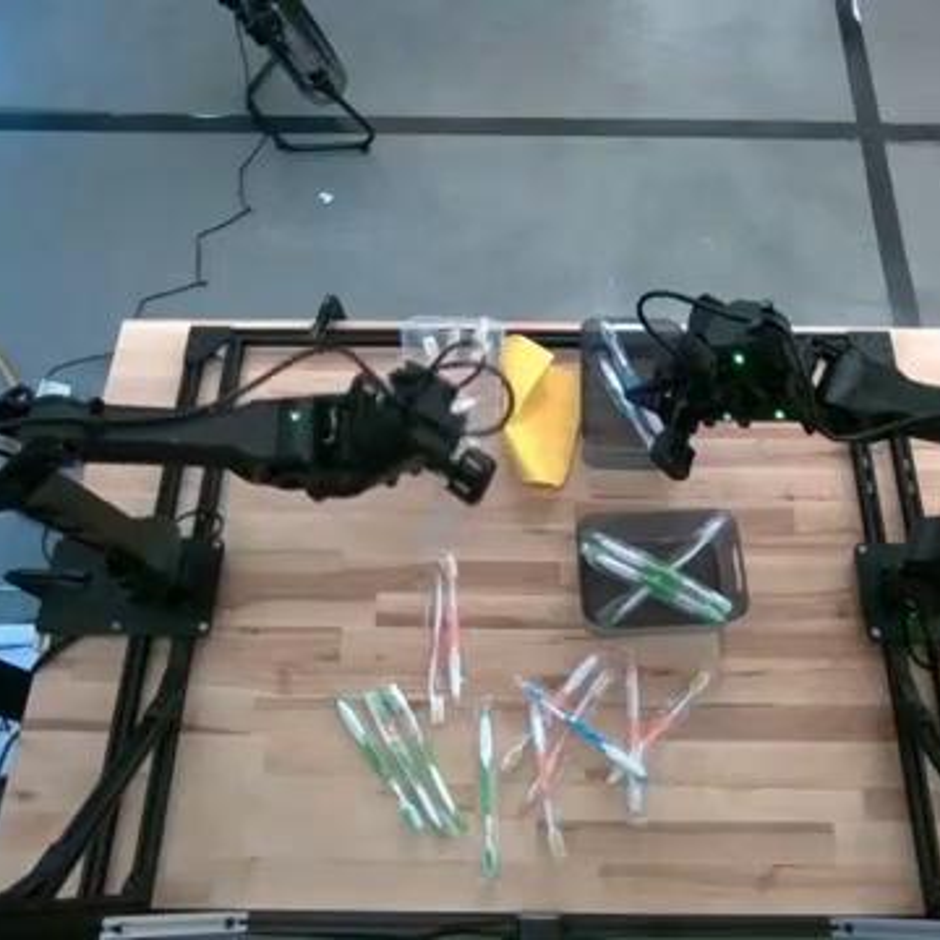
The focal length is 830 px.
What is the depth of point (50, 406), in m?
0.658
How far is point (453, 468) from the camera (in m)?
0.834
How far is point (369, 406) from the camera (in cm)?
86.5
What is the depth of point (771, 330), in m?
0.746
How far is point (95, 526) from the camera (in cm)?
81.2
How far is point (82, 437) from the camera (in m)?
0.656
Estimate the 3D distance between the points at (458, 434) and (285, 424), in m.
0.201
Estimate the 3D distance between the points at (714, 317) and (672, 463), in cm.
17.3
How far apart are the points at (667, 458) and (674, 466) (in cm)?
1.6
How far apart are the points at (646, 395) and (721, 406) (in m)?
0.101
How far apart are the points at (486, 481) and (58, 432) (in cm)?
37.5
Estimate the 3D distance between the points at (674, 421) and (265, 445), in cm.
41.5
